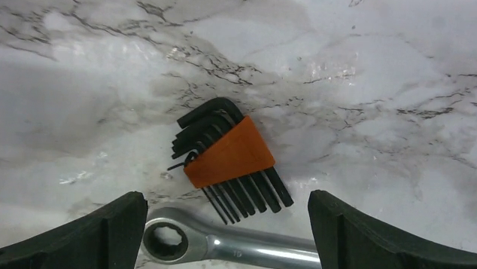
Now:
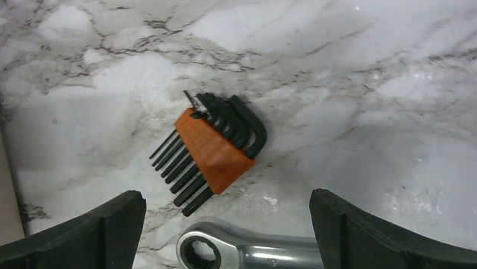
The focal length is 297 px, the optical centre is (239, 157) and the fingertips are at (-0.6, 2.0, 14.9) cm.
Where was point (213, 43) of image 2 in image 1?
[214, 48]
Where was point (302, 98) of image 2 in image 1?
[290, 121]
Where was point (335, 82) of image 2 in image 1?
[322, 113]
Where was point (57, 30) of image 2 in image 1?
out of view
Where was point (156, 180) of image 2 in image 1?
[121, 174]
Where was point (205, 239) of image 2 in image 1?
[174, 226]
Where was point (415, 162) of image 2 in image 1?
[368, 189]
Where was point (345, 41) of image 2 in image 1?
[339, 79]
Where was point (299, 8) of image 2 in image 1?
[306, 39]
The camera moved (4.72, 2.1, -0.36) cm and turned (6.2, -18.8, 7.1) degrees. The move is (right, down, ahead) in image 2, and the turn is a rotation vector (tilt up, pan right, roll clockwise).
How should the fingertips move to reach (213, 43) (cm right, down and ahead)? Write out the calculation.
Same point in image 1: (214, 48)
Lens distortion: small
Without the rotation = (214, 48) rotated by (-6.2, 18.8, -7.1) degrees = (301, 79)
Shift in x = 301 - 213 = 88 px
Pixels from centre = 301 - 239 = 62 px
Depth = (focal length * move right - pixels from centre * move ahead) / shift = (297 * 4.72 - 62 * (-0.36)) / 88 = (1401.84 - (-22.32)) / 88 = 1424.16 / 88 = 16.2 cm
Right of the camera = (x - centre x) * depth / focal length = (213 - 239) * 16.2 / 297 = -1.4 cm
Down from the camera = (y - centre y) * depth / focal length = (43 - 157) * 16.2 / 297 = -6.2 cm
From the fingertips = (right, down, depth) - fingertips = (-1.4, -6.2, 16.2) - (-0.6, 2.0, 14.9) = (-0.8, -8.2, 1.3) cm
Between the fingers? no
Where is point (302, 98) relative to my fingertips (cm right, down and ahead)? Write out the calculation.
Same point in image 1: (290, 121)
Lens distortion: small
Without the rotation = (290, 121) rotated by (-6.2, 18.8, -7.1) degrees = (396, 138)
Shift in x = 396 - 302 = 94 px
Pixels from centre = 396 - 239 = 157 px
Depth = (focal length * move right - pixels from centre * move ahead) / shift = (297 * 4.72 - 157 * (-0.36)) / 94 = (1401.84 - (-56.52)) / 94 = 1458.36 / 94 = 15.5 cm
Right of the camera = (x - centre x) * depth / focal length = (302 - 239) * 15.5 / 297 = 3.3 cm
Down from the camera = (y - centre y) * depth / focal length = (98 - 157) * 15.5 / 297 = -3.1 cm
From the fingertips = (right, down, depth) - fingertips = (3.3, -3.1, 15.5) - (-0.6, 2.0, 14.9) = (3.9, -5.1, 0.6) cm
Between the fingers? no
